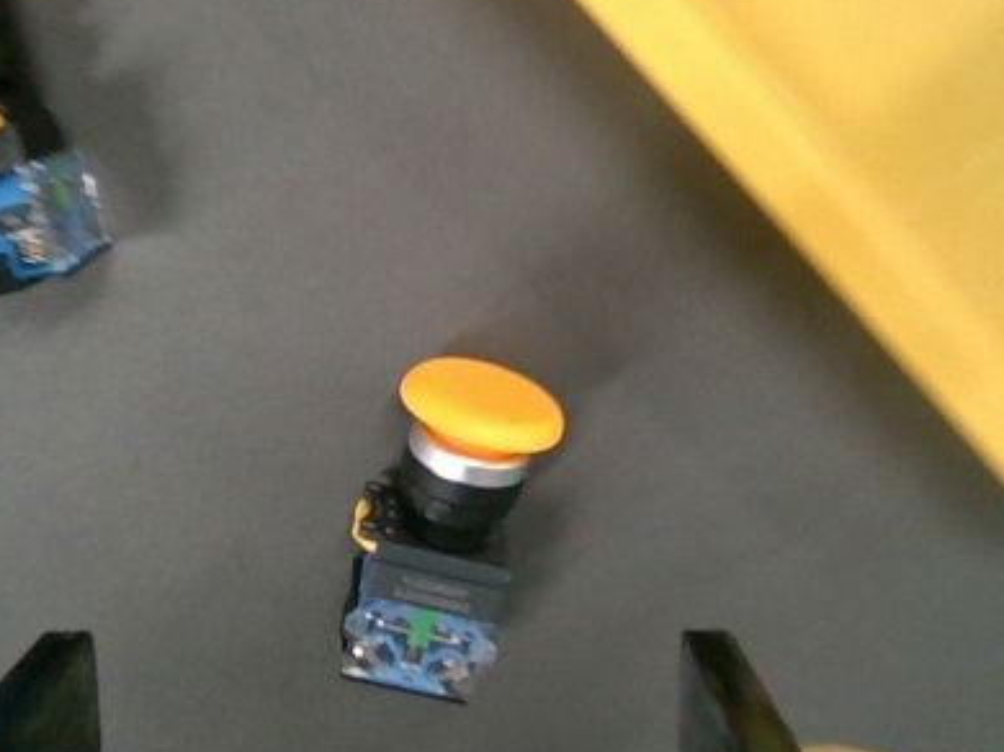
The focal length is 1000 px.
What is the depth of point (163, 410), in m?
0.251
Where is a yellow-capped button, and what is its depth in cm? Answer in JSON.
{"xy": [482, 408], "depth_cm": 22.6}
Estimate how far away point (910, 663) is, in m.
0.279
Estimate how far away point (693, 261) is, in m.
0.245
